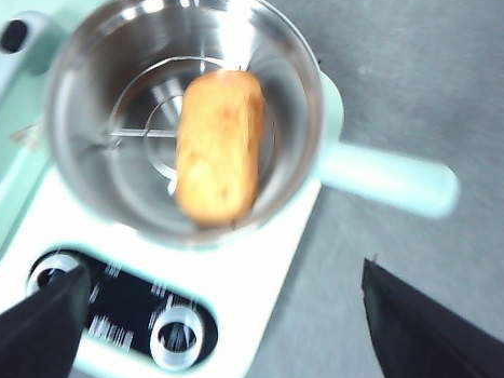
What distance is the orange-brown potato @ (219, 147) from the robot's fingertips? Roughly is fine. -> Something like 15 cm.
